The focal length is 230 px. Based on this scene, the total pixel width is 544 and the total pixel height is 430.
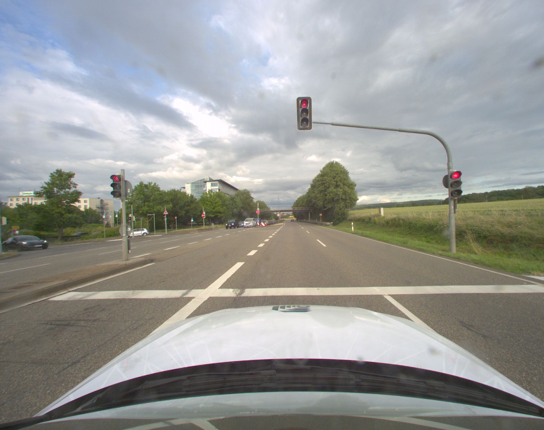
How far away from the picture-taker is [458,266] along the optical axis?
661 cm

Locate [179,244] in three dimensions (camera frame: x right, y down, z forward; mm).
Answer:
(-6207, 2009, 16406)

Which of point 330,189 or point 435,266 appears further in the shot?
point 330,189

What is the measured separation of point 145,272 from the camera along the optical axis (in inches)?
284

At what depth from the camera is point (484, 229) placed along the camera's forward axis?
11372 millimetres

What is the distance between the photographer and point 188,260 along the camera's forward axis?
9.14 metres

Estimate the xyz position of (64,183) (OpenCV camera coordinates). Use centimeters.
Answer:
(-3679, -546, 4460)

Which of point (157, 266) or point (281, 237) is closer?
point (157, 266)

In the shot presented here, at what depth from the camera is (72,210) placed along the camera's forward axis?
152 ft

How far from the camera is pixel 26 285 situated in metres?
5.84

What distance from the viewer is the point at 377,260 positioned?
25.8 ft

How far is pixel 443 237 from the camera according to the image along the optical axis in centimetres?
1413

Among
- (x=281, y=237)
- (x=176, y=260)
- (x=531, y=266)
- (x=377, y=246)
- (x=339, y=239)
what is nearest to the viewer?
(x=531, y=266)

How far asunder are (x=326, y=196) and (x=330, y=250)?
3788cm

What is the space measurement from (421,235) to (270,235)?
40.4 ft

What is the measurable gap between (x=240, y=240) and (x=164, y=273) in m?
10.6

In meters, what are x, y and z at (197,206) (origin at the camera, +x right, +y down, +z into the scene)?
(-18.66, -2.03, 61.20)

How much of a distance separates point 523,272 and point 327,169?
42.6 meters

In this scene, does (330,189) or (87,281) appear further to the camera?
(330,189)

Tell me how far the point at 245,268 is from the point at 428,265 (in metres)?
5.71

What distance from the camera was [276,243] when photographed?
563 inches

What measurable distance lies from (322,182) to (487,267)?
1654 inches

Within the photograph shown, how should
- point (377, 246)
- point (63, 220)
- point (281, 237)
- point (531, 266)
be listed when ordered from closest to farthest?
point (531, 266) < point (377, 246) < point (281, 237) < point (63, 220)
